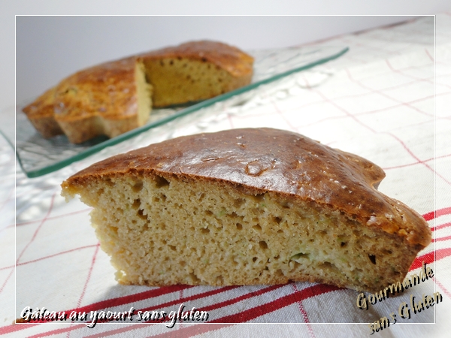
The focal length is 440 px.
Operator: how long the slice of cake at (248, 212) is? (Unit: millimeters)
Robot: 127 mm
